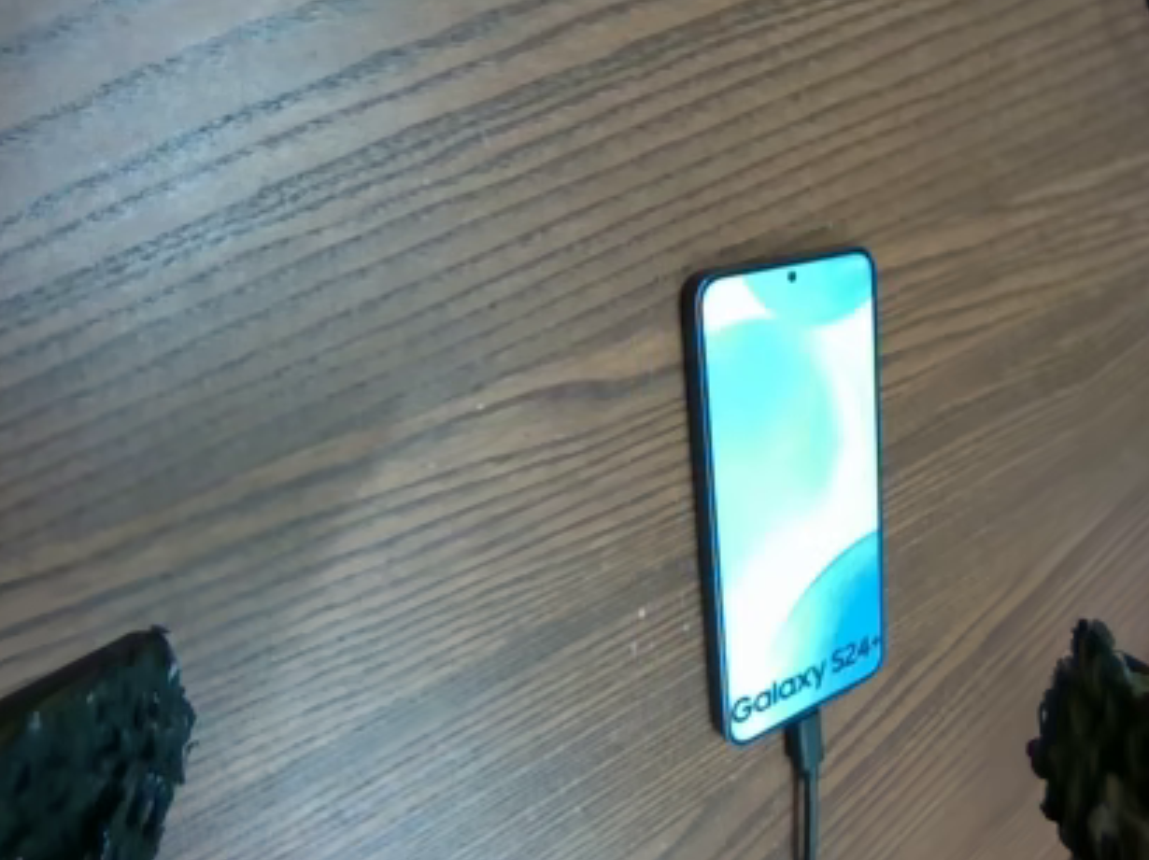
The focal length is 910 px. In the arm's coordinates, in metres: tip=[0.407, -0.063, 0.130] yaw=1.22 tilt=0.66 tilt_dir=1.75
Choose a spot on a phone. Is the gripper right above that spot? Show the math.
Phone: at (783, 317)
Where the gripper would land: (287, 437)
Gap right in the image ≈ 0.147 m
Gap up in the image ≈ 0.022 m
Image right, in the arm's axes = (cos(yaw), sin(yaw)) = (cos(1.22), sin(1.22)) = (0.344, 0.939)
Image up, in the arm's axes = (-sin(yaw), cos(yaw)) = (-0.939, 0.344)
Move = gap right × image right + gap up × image up = 0.147 × (0.344, 0.939) + 0.022 × (-0.939, 0.344) = (0.030, 0.146) m
New position = tip + move = (0.407, -0.063) + (0.030, 0.146) = (0.437, 0.083) m
Length of the move = √(0.030² + 0.146²) = 0.149 m
Lined up (within 0.02 m)? 0.149 ≥ 0.02, so no
